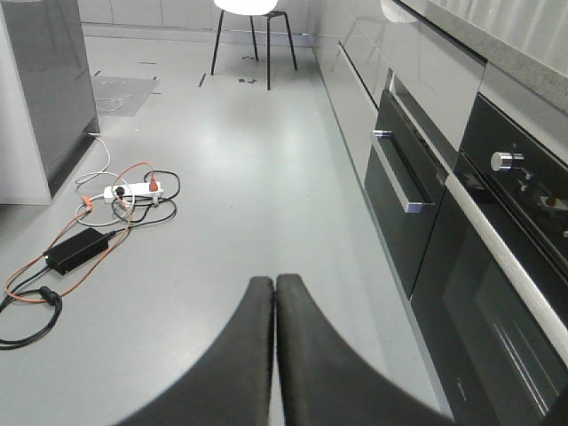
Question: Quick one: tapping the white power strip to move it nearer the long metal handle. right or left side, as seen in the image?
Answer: left

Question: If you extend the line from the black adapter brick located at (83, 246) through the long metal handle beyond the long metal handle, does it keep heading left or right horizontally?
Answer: right

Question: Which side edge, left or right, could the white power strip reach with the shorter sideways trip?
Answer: left

